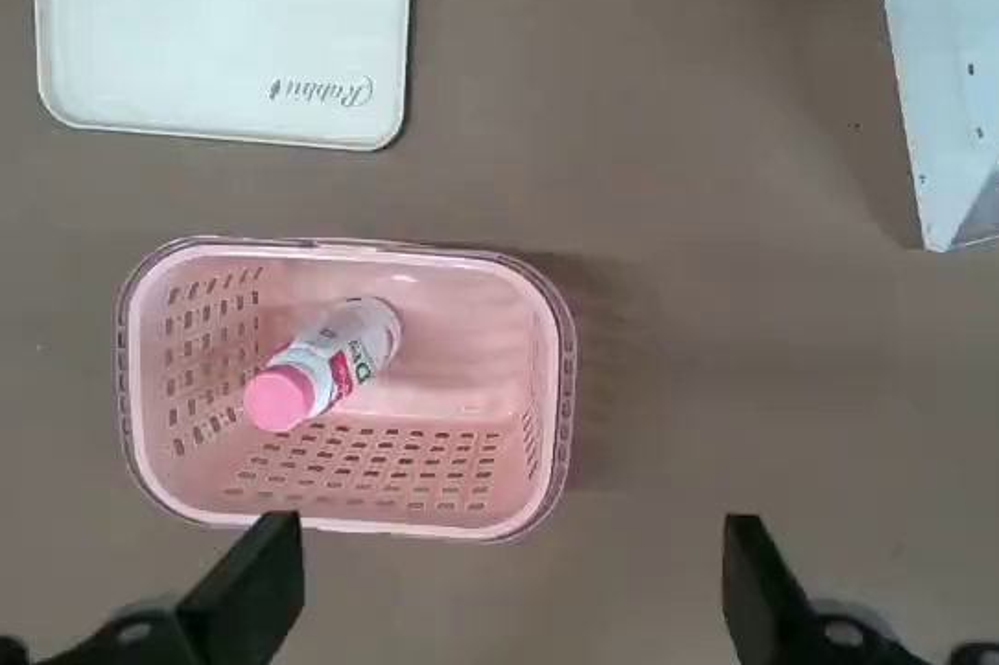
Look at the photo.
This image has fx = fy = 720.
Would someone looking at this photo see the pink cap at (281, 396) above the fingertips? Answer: yes
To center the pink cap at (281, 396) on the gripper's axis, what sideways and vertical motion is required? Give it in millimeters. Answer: left: 163 mm, down: 48 mm
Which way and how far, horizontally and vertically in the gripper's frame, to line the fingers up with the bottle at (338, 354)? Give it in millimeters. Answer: left: 145 mm, down: 34 mm
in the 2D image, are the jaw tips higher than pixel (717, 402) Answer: no
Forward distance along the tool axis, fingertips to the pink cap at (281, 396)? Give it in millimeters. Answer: approx. 269 mm
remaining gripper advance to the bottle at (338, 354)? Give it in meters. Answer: approx. 0.325 m
